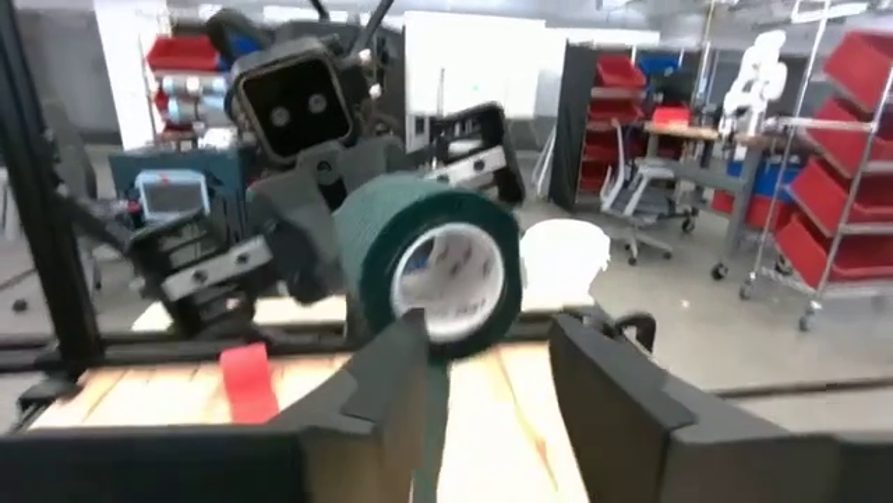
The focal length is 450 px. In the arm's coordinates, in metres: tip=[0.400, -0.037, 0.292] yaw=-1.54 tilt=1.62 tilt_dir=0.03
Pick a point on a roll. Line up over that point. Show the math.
Roll: at (429, 266)
Spot straight below the gripper: below the picture
Gap right in the picture ≈ -0.015 m
Gap up in the picture ≈ 0.019 m
Picture right, in the arm's axes = (cos(yaw), sin(yaw)) = (cos(-1.54), sin(-1.54)) = (0.031, -1.000)
Picture up, in the arm's axes = (-sin(yaw), cos(yaw)) = (1.000, 0.031)
Move = gap right × picture right + gap up × picture up = -0.015 × (0.031, -1.000) + 0.019 × (1.000, 0.031) = (0.019, 0.016) m
New position = tip + move = (0.400, -0.037) + (0.019, 0.016) = (0.419, -0.021) m
Length of the move = √(0.019² + 0.016²) = 0.025 m
Lined up to begin with (within 0.02 m)? 0.025 ≥ 0.02, so no
